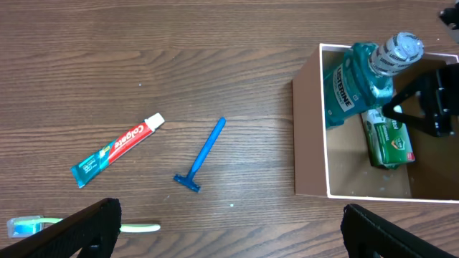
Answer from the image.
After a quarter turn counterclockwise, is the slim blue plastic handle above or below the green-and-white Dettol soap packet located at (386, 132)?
below
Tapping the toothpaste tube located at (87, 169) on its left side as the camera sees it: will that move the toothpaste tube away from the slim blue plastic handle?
no
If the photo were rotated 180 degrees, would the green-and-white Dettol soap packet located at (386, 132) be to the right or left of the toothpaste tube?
left
